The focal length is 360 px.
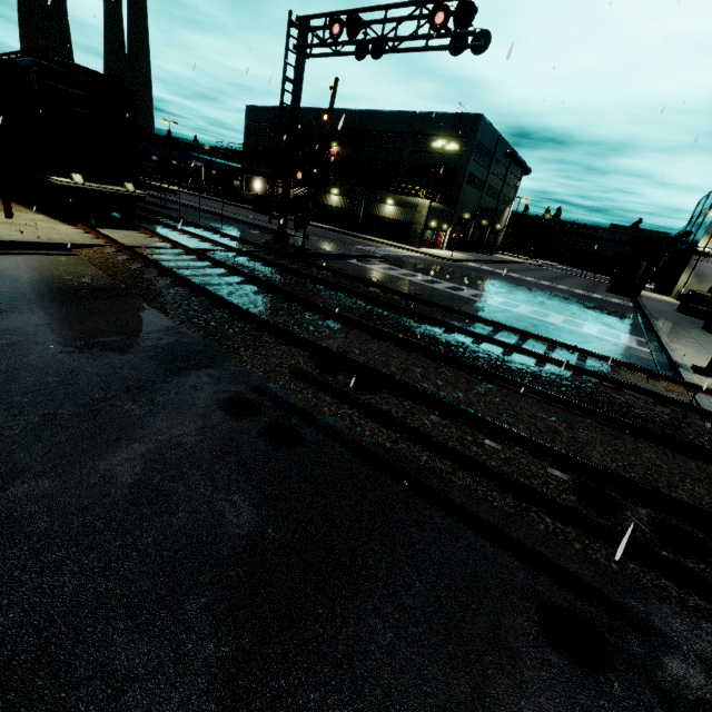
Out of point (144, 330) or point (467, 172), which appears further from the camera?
point (467, 172)

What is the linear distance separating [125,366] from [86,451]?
6.32 feet

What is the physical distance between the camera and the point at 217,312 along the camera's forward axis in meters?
7.73

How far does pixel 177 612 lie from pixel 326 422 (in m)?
2.72

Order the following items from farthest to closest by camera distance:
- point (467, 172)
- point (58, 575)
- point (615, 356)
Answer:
point (467, 172), point (615, 356), point (58, 575)

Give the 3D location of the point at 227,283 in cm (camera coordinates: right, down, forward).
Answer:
(-364, -207, 1009)

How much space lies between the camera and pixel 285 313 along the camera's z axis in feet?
28.5

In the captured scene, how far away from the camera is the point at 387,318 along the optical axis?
32.6 feet

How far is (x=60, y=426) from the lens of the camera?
382 cm

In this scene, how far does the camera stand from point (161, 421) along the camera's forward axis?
4.23m

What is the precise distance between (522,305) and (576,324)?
2.71m

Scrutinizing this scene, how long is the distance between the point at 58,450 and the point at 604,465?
6.53m

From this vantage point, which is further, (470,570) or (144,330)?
(144,330)

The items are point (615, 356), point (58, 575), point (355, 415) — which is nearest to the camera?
point (58, 575)

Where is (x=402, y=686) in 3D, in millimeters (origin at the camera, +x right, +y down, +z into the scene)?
(296, 2119, 2279)

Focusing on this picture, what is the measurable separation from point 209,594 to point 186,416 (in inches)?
91.4

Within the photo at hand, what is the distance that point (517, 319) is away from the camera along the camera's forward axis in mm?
14133

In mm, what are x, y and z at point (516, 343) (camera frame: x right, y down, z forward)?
(4530, -360, 10031)

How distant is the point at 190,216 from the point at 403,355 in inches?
1071

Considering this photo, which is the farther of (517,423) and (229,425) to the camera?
(517,423)

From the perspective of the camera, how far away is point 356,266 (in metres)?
19.0

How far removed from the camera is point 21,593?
7.70 feet

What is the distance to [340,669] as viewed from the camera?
2305mm
